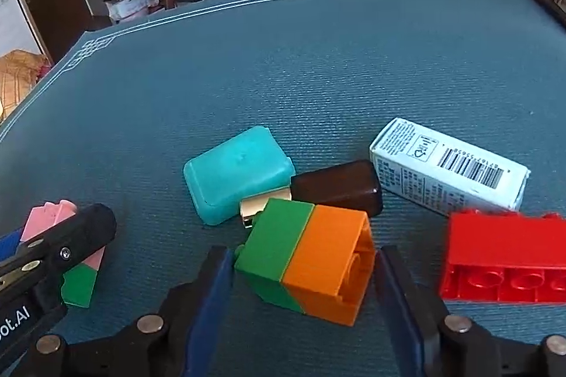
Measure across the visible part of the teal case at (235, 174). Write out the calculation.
Physical span: about 4.8 cm
Endpoints: (192, 198), (282, 150)
Span in pixels = sqrt((282 - 192)^2 + (198 - 150)^2) = 102 px
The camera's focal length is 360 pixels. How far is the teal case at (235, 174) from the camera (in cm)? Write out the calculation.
Distance = focal length * physical span / span in pixels = 360 * 4.8 / 102 = 16.9 cm
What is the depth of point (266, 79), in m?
0.25
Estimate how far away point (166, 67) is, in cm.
30.4
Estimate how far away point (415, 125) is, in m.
0.15
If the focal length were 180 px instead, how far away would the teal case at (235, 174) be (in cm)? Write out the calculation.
Distance = focal length * physical span / span in pixels = 180 * 4.8 / 102 = 8.5 cm
